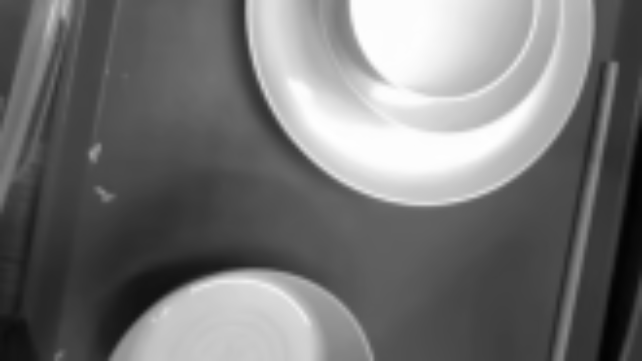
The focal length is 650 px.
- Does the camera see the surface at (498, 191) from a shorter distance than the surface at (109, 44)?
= No.
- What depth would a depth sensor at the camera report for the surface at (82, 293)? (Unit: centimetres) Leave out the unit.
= 31.0
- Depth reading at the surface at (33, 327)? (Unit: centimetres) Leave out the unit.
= 29.9
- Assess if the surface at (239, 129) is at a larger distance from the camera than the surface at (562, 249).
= No.
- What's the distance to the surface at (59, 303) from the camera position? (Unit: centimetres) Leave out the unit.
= 30.7
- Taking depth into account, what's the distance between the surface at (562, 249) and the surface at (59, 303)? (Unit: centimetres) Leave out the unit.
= 27.0
